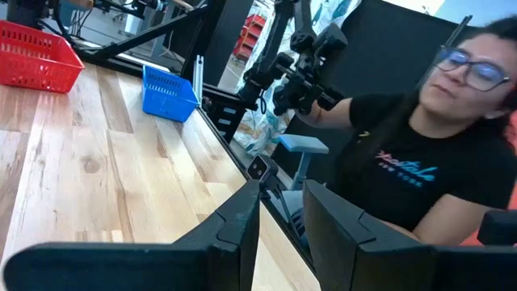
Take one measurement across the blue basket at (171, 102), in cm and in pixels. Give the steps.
Real size: about 10.9 cm
Edge pixels: (142, 88), (198, 103)
Size in the image = sqrt((198 - 142)^2 + (103 - 88)^2) = 58 px
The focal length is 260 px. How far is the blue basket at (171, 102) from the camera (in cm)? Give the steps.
Distance = focal length * real size / size in the image = 260 * 10.9 / 58 = 48.9 cm
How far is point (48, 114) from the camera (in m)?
0.384
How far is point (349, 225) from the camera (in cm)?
6.6
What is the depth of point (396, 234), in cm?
6.2
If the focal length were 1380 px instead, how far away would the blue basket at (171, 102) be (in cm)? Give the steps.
Distance = focal length * real size / size in the image = 1380 * 10.9 / 58 = 259.3 cm
